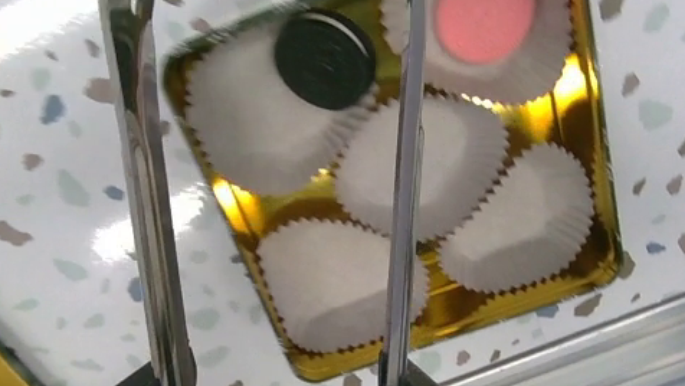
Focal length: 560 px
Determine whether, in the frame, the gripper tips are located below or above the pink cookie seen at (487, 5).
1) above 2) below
2
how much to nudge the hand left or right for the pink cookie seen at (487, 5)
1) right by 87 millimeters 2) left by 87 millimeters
1
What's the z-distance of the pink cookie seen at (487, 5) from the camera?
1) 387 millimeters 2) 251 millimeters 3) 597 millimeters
2
